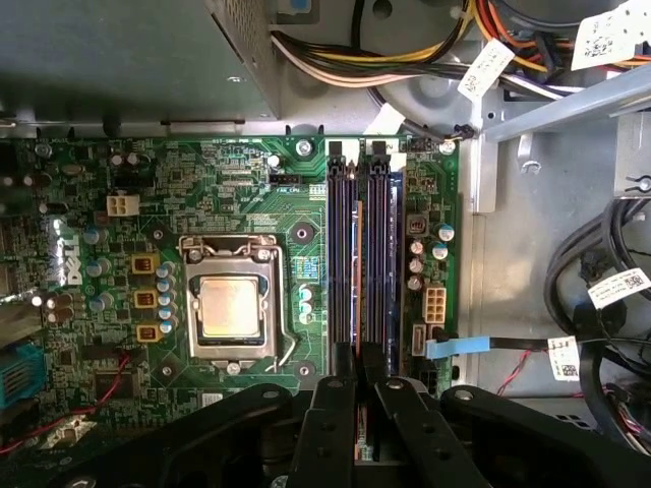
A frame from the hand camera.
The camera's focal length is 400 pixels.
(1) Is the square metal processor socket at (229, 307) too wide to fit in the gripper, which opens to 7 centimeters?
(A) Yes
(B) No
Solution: B
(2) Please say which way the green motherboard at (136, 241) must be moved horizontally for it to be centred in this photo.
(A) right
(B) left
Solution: A
